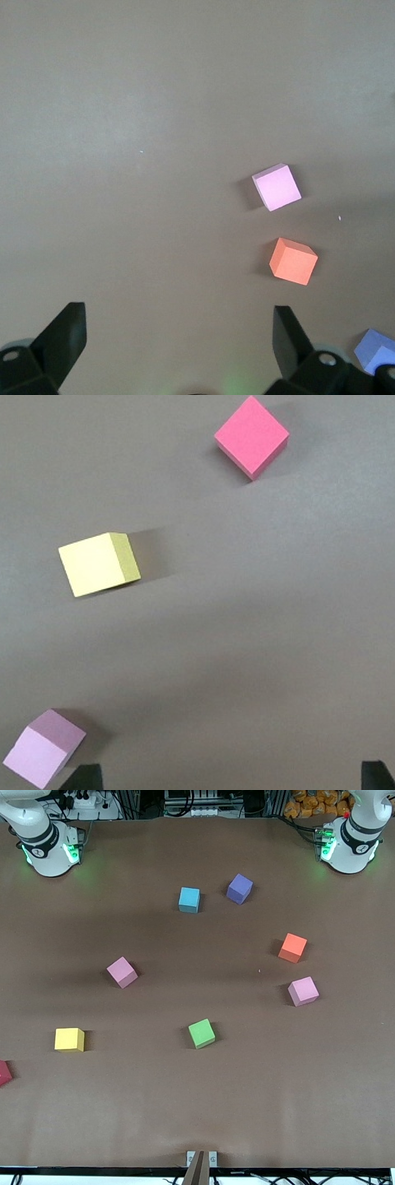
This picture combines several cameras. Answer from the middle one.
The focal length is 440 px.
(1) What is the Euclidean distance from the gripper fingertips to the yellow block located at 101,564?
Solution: The gap from the gripper tips to the yellow block located at 101,564 is around 39.4 cm.
